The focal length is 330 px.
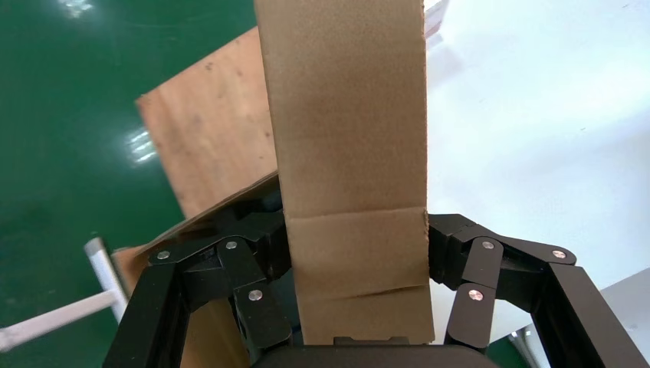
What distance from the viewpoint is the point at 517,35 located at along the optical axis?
536 mm

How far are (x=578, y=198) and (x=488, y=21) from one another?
33.2 cm

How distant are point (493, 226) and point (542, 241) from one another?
8.6 centimetres

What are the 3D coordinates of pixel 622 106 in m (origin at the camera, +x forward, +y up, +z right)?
(0.531, 0.130, 0.477)

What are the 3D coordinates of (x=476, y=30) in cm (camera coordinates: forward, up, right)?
(54.3, 25.9, 24.7)

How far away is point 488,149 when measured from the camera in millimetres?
563

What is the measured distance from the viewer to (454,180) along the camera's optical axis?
0.57 m

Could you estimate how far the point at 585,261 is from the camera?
56.7cm

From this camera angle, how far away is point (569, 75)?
0.53 meters

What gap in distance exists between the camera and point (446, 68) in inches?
21.85

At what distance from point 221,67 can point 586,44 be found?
0.95 meters

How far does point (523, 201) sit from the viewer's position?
0.57 meters

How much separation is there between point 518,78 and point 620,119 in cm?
17.4

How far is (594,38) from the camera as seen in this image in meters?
0.52

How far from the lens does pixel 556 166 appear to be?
55.3cm

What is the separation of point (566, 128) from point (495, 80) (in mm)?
141

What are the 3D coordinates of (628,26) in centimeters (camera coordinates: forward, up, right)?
(51.7, 25.2, 47.1)

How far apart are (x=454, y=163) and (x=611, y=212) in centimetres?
26.9
